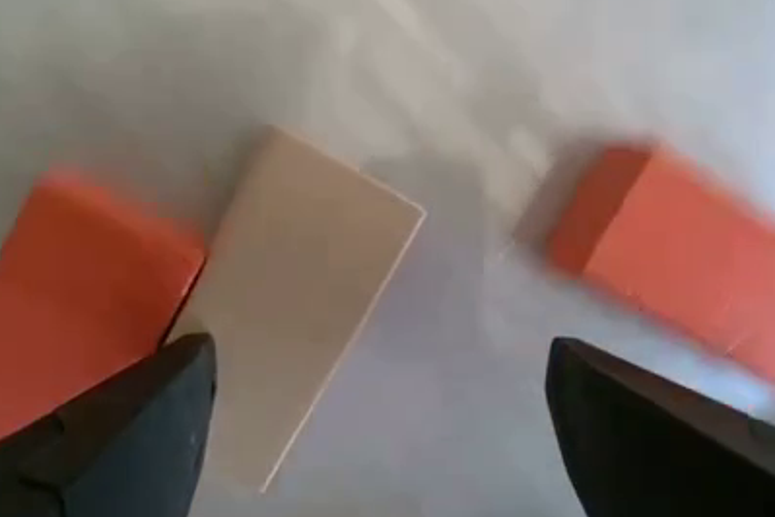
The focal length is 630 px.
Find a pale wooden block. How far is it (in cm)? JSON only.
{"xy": [296, 302], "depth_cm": 11.2}
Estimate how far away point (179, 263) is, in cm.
10.7
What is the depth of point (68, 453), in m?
0.064
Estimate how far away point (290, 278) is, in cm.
11.1
